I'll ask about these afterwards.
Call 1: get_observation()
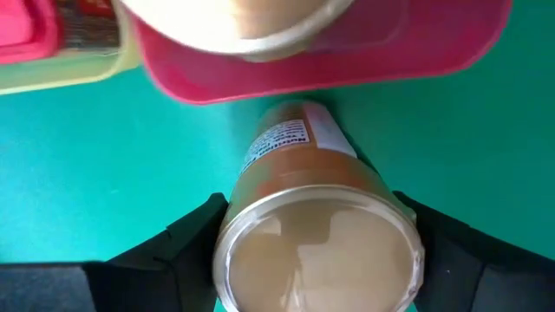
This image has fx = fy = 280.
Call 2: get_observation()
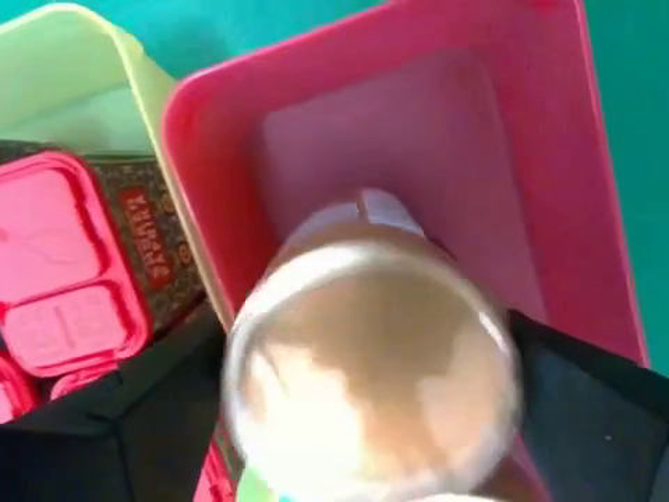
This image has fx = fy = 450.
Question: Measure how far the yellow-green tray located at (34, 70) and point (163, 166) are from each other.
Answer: Somewhere around 6cm.

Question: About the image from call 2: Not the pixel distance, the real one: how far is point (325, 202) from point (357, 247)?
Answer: Roughly 12cm in a straight line.

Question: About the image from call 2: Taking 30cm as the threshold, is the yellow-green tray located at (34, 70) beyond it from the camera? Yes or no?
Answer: no

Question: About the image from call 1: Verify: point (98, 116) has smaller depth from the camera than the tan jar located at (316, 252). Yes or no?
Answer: no

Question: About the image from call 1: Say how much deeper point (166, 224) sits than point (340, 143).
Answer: Around 11cm, I think.

